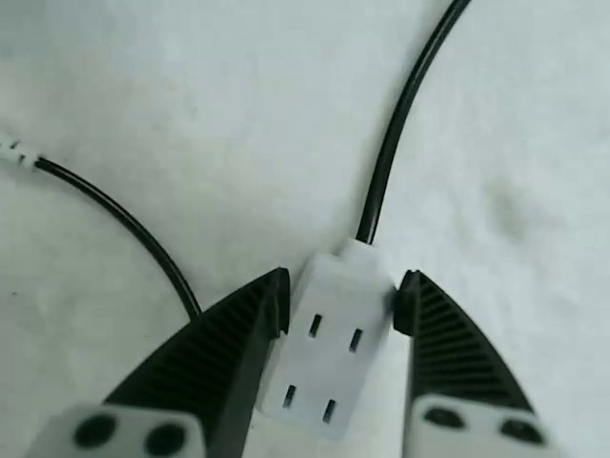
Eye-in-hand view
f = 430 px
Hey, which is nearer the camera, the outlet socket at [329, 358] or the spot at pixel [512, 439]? spot at pixel [512, 439]
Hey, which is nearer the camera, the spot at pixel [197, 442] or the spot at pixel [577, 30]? spot at pixel [197, 442]
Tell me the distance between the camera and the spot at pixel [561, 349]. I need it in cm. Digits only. 13.6
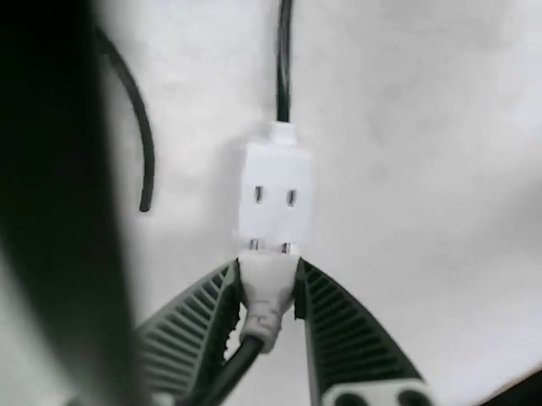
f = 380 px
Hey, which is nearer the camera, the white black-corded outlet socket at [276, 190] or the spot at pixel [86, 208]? white black-corded outlet socket at [276, 190]
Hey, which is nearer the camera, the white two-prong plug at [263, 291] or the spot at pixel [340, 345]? spot at pixel [340, 345]
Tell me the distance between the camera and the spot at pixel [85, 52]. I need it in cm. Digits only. 13.1
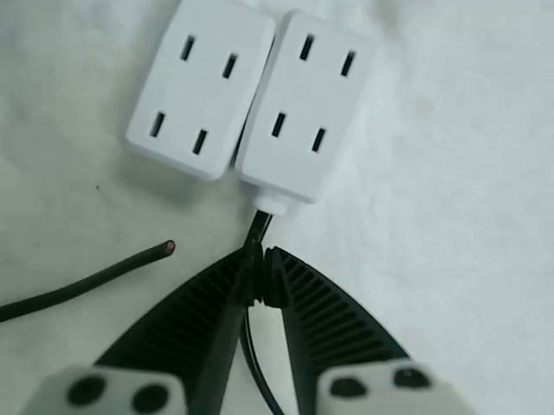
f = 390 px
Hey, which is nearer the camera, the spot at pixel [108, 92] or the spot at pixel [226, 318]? spot at pixel [226, 318]
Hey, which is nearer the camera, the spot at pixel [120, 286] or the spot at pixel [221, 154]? spot at pixel [221, 154]
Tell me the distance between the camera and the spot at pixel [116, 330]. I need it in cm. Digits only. 13.7
